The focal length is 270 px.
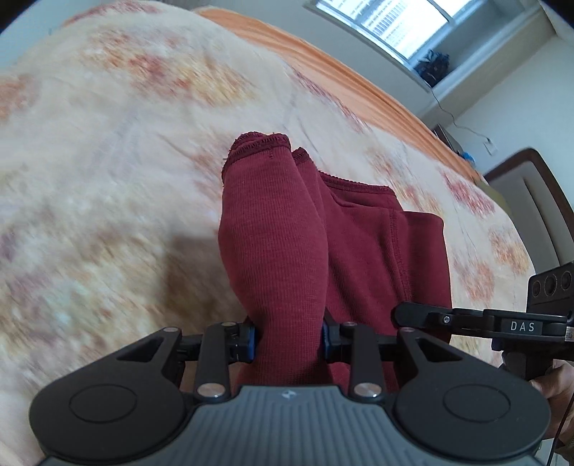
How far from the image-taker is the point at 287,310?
11.3 centimetres

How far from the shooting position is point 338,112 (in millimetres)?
468

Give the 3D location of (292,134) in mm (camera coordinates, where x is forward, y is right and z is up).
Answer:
(391, 3, 178)

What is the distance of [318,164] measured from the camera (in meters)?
0.389

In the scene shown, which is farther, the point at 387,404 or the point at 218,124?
the point at 218,124

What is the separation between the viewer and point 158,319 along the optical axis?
0.203 m

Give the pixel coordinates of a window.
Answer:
(401, 21)

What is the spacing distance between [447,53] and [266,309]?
138.62 inches

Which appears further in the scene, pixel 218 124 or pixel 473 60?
pixel 473 60

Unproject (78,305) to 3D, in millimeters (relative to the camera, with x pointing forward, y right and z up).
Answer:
(163, -174, -47)

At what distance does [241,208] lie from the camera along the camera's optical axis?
13.9cm

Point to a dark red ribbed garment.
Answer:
[333,233]

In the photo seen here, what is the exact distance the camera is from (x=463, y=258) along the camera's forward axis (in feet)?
1.858

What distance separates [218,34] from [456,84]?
8.567 ft

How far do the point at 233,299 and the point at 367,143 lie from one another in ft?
1.384

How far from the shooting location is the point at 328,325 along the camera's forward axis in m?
0.116

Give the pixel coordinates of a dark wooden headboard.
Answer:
(538, 200)

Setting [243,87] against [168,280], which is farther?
[243,87]

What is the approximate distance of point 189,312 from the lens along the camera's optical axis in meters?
0.221

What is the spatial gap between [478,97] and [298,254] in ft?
10.045
